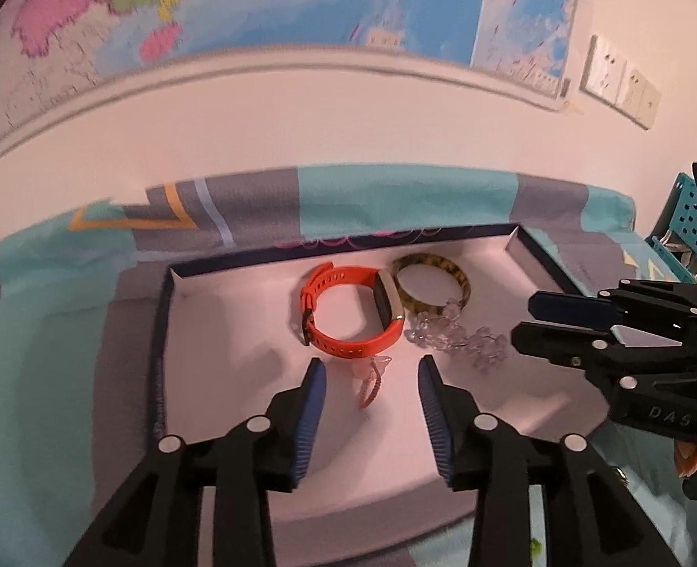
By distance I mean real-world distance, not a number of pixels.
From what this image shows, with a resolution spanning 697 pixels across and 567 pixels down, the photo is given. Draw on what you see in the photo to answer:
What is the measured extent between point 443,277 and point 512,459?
7.45 inches

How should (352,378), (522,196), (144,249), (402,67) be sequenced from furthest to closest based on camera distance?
(522,196) > (144,249) > (402,67) > (352,378)

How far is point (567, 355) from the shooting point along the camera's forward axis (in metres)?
0.116

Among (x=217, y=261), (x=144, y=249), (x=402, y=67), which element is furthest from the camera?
(x=144, y=249)

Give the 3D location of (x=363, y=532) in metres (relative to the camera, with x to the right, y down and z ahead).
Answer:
(0.005, 0.118, 0.111)

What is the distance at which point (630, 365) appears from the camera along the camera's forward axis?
82 millimetres

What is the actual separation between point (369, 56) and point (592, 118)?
0.330 metres

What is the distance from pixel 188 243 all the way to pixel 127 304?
0.091 m

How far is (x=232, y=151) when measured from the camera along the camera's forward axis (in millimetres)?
241

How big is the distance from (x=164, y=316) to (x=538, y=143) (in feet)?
1.388

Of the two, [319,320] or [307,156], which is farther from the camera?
[307,156]

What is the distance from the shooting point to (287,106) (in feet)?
0.744

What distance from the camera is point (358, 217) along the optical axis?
11.54 inches

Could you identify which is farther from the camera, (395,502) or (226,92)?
(226,92)

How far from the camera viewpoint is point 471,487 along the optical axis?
62 millimetres

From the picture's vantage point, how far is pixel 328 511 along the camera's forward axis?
118 mm

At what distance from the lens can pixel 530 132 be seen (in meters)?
0.289

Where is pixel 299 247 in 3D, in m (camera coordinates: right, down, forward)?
(-0.034, -0.025, 0.211)

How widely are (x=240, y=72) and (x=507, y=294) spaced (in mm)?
287

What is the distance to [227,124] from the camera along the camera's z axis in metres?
0.223

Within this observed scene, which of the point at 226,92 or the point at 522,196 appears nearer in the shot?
the point at 226,92

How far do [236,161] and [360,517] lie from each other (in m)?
0.278

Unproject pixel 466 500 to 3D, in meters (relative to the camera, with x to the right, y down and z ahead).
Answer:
(0.059, 0.113, 0.121)
